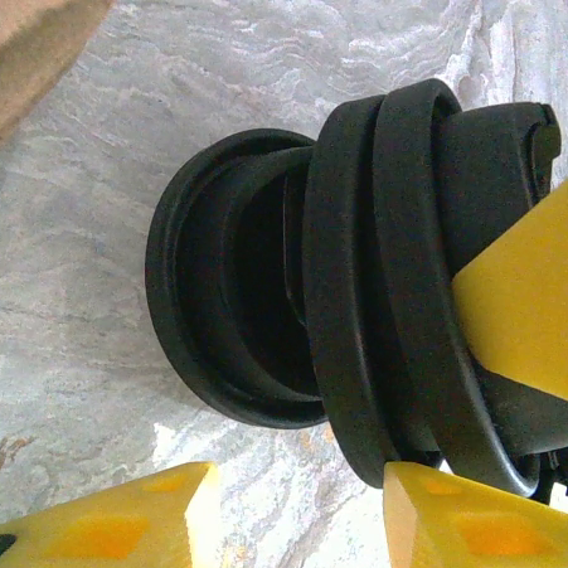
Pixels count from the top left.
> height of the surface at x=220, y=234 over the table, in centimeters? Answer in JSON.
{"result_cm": 2.0}
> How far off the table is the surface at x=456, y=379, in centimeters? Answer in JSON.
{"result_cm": 7.9}
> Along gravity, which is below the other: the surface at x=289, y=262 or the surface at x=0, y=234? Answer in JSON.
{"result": "surface at x=0, y=234"}
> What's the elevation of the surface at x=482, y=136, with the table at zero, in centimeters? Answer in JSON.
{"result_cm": 7.9}
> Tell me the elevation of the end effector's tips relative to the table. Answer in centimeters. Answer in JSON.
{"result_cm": 4.8}
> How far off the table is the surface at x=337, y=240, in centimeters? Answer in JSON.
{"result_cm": 6.5}
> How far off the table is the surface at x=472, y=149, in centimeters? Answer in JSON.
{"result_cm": 7.8}
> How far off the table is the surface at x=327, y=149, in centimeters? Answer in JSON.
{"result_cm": 5.7}
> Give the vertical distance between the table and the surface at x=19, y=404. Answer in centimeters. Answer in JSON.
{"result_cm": 0.0}
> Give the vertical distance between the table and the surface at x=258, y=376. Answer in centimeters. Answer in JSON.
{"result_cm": 2.3}
